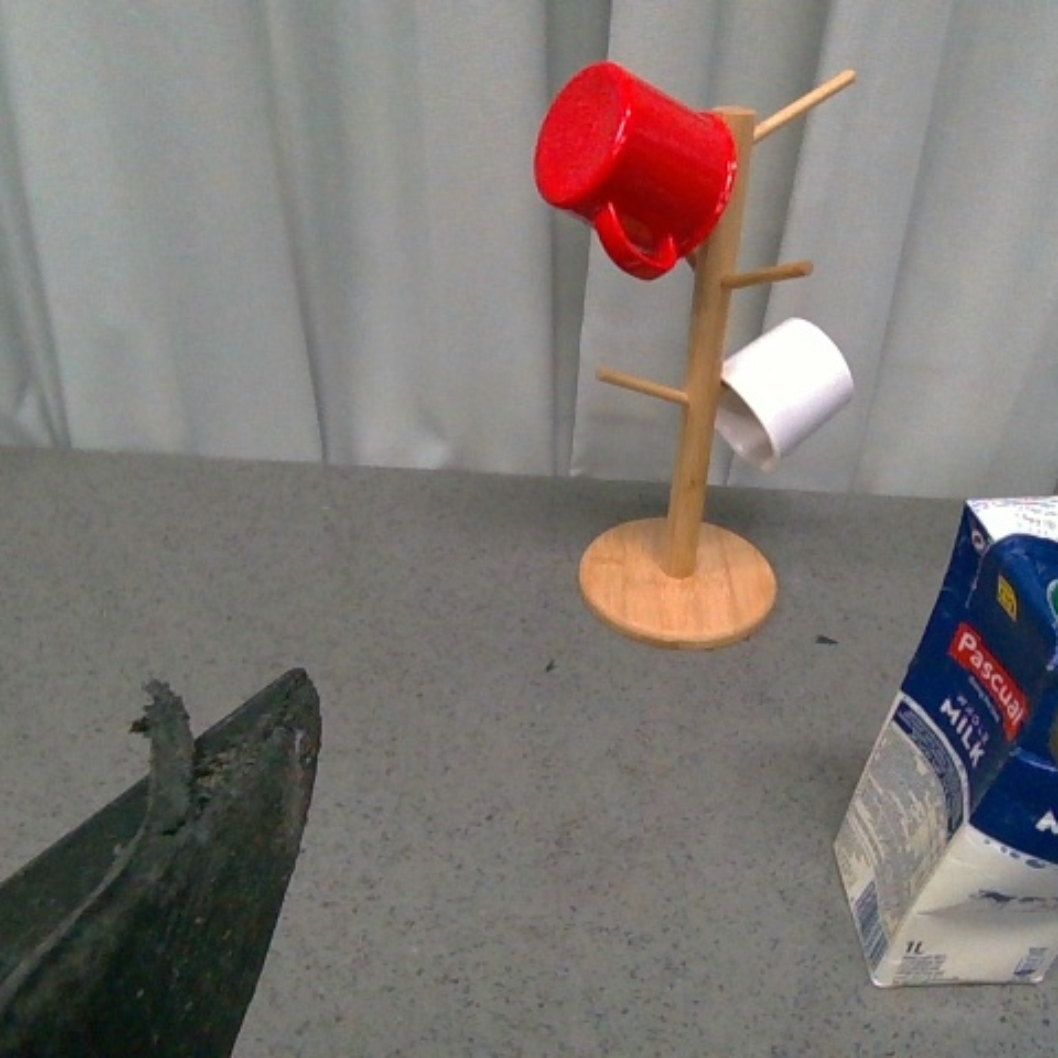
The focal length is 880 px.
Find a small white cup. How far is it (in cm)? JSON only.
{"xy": [785, 389], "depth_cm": 49.7}
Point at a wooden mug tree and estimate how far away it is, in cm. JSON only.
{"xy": [684, 552], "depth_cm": 56.1}
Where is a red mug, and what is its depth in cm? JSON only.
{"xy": [631, 155], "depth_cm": 37.4}
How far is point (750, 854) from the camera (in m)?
0.414
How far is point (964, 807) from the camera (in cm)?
30.7
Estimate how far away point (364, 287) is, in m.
0.619
